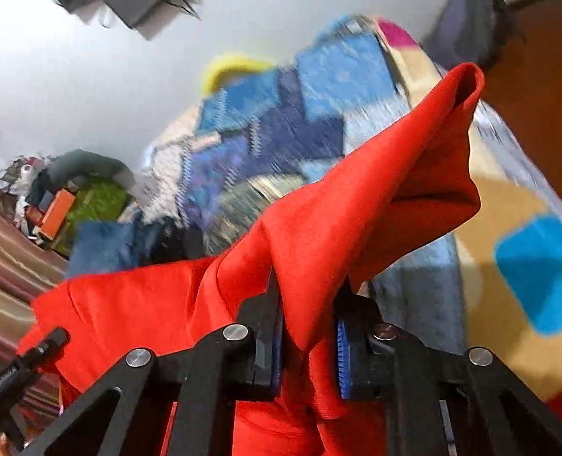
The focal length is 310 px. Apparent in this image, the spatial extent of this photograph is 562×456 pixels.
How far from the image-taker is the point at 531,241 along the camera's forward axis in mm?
215

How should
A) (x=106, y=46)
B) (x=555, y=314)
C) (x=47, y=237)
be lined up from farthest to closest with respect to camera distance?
(x=47, y=237), (x=106, y=46), (x=555, y=314)

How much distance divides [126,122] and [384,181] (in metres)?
1.733

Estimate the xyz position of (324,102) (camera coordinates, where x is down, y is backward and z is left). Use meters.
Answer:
(-0.255, -0.598, -0.087)

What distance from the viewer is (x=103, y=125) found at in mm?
1473

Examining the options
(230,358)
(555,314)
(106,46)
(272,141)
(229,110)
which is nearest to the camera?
(230,358)

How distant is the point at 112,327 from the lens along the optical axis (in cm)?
25.2

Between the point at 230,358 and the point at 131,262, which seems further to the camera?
the point at 131,262

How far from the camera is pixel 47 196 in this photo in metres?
1.288

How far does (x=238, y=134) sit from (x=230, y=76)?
2.762ft

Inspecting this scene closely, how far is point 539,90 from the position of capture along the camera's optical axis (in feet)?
2.572

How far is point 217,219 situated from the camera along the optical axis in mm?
492

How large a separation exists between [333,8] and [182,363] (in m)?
1.458

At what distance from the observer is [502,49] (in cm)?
97.0

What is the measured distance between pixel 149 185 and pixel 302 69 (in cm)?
46.2

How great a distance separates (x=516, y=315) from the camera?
19.0 cm

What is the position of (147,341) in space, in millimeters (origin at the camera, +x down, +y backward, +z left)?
(98, -238, 113)

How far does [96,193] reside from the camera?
1.577 metres

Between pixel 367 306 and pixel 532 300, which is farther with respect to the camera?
pixel 532 300

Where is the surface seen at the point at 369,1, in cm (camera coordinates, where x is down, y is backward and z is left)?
(-99.5, -108.2, -38.1)

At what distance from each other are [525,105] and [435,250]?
1.022 metres

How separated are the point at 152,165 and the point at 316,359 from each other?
77.1 cm

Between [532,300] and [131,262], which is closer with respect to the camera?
[532,300]
